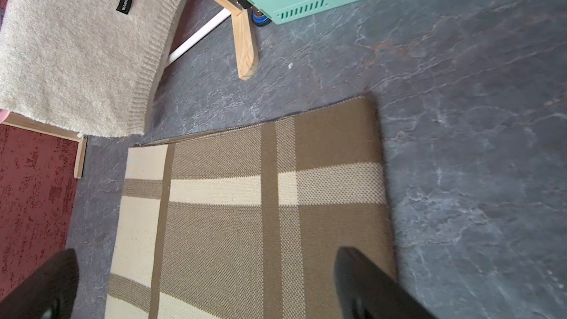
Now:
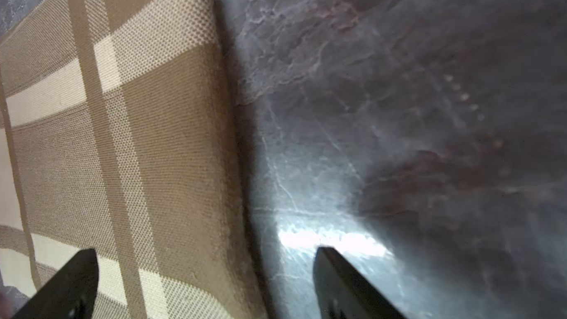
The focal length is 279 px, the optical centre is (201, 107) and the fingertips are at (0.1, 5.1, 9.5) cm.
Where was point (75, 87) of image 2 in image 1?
[251, 193]
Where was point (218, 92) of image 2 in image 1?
[387, 234]
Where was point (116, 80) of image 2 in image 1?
[293, 201]
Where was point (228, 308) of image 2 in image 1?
out of view
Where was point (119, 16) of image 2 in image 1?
[307, 163]
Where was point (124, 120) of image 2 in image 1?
[295, 229]
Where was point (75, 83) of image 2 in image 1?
[252, 190]
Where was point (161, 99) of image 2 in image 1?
[335, 225]
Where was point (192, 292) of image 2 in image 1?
out of view
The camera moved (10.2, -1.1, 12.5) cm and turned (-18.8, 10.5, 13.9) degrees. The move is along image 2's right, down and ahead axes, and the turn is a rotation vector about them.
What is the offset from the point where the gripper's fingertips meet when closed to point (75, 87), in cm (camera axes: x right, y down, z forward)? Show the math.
Match in image 1: (251, 193)
Lens distortion: small
Without the rotation = (251, 193) rotated by (18.8, -10.5, -13.9) degrees = (206, 91)
Parallax in x = 206 − 75 = 131 px
Pixels from centre = 206 − 201 = 5 px
Depth = (focal length × move right − pixels from centre × move ahead) ÷ parallax = (279 × 10.2 − 5 × 12.5) ÷ 131 = (2845.8 − 62.5) ÷ 131 = 2783.3 ÷ 131 = 21.2 cm
Right of the camera = (x − centre x) × depth ÷ focal length = (75 − 201) × 21.2 ÷ 279 = -9.6 cm
Down from the camera = (y − centre y) × depth ÷ focal length = (87 − 107) × 21.2 ÷ 279 = -1.5 cm
Offset = (right, down, depth) − fingertips = (-9.6, -1.5, 21.2) − (0.1, 5.1, 9.5) = (-9.7, -6.6, 11.7) cm
Would closing now pinch that exact spot? no
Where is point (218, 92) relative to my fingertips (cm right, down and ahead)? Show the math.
Match in image 1: (387, 234)
Lens distortion: small
Without the rotation = (387, 234) rotated by (18.8, -10.5, -13.9) degrees = (323, 94)
Parallax in x = 323 − 218 = 105 px
Pixels from centre = 323 − 201 = 122 px
Depth = (focal length × move right − pixels from centre × move ahead) ÷ parallax = (279 × 10.2 − 122 × 12.5) ÷ 105 = (2845.8 − 1525) ÷ 105 = 1320.8 ÷ 105 = 12.6 cm
Right of the camera = (x − centre x) × depth ÷ focal length = (218 − 201) × 12.6 ÷ 279 = 0.8 cm
Down from the camera = (y − centre y) × depth ÷ focal length = (92 − 107) × 12.6 ÷ 279 = -0.7 cm
Offset = (right, down, depth) − fingertips = (0.8, -0.7, 12.6) − (0.1, 5.1, 9.5) = (0.7, -5.8, 3.1) cm
Would closing now pinch that exact spot? no
